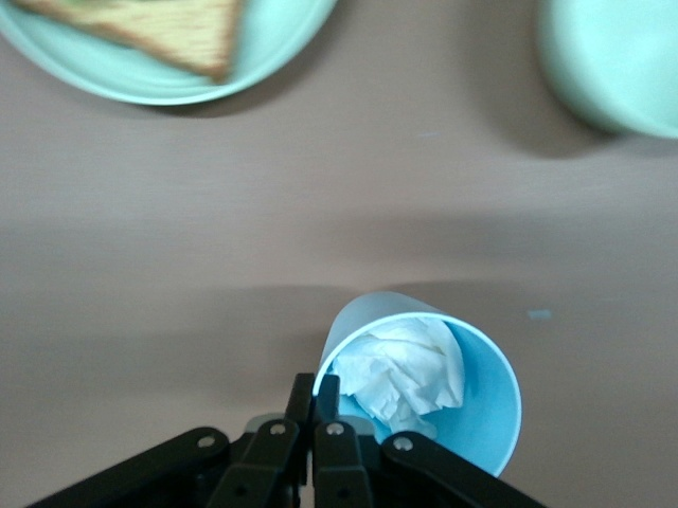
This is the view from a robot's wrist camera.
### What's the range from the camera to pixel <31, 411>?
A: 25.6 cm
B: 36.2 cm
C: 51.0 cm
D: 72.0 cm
A

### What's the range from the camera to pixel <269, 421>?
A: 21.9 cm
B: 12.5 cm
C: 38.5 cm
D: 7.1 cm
B

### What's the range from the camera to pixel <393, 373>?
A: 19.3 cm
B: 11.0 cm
A

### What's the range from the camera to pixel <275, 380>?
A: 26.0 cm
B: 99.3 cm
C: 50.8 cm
A

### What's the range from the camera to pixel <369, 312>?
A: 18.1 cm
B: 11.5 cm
A

